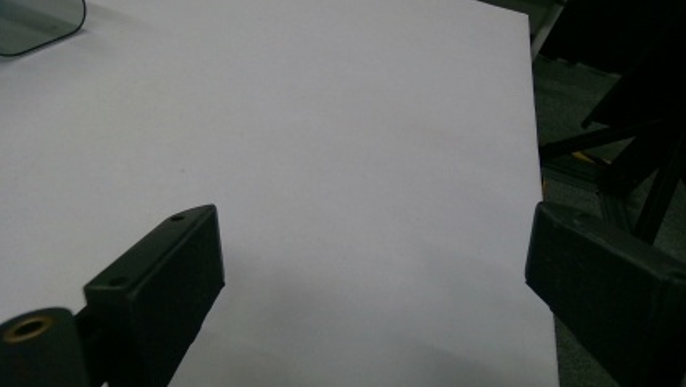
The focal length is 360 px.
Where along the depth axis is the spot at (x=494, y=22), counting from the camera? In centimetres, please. 33.8 centimetres
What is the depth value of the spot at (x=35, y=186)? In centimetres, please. 13.5 centimetres
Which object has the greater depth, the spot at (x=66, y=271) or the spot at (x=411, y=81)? the spot at (x=411, y=81)
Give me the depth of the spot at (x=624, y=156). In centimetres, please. 119.6 centimetres
